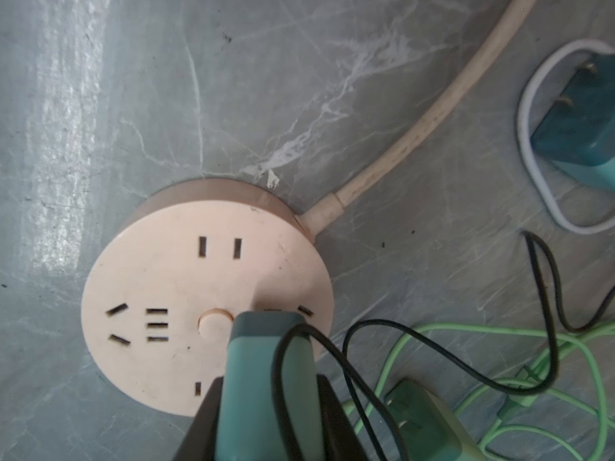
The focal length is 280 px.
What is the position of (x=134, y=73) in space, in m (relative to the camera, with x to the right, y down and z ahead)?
(-0.064, -0.054, 0.097)

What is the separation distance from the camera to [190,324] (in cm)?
10.7

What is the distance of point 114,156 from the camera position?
0.105m

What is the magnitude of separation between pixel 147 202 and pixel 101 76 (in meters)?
0.045

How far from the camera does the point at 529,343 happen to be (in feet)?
0.710

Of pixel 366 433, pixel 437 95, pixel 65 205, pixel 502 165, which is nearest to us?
pixel 65 205

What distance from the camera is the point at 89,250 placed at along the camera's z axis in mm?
114

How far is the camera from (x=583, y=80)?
14.2 cm

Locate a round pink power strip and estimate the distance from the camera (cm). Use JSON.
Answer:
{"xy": [182, 290], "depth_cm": 10.1}

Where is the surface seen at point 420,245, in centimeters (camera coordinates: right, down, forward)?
(5.9, 0.7, 16.1)

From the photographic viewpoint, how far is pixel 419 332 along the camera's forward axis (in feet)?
0.594

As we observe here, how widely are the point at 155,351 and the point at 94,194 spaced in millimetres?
66

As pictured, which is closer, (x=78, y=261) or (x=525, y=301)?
(x=78, y=261)

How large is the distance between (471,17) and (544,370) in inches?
8.36

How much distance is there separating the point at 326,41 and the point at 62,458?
253 millimetres

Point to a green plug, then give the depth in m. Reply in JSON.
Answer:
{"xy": [432, 430], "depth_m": 0.170}

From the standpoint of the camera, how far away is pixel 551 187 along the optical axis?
6.66 inches

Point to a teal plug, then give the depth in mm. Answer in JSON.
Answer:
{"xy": [260, 368], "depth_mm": 76}

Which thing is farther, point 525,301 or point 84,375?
point 525,301

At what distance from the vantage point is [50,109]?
0.307 ft
